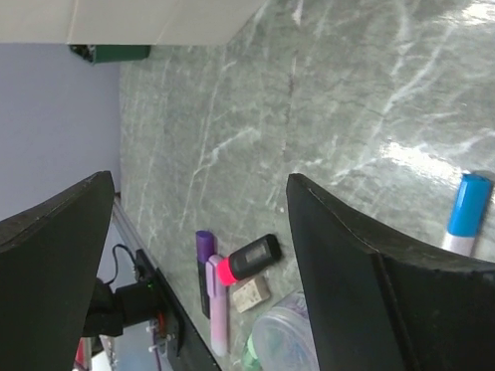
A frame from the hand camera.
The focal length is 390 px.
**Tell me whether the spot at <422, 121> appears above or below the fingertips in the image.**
The spot at <422, 121> appears above the fingertips in the image.

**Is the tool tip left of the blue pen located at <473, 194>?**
yes

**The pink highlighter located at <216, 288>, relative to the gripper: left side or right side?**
Should be right.

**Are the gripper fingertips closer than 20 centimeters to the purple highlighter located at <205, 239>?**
no

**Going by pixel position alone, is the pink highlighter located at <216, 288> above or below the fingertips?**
The pink highlighter located at <216, 288> appears below the fingertips in the photo.

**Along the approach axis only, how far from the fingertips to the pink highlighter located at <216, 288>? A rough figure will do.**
It's 0.06 meters.

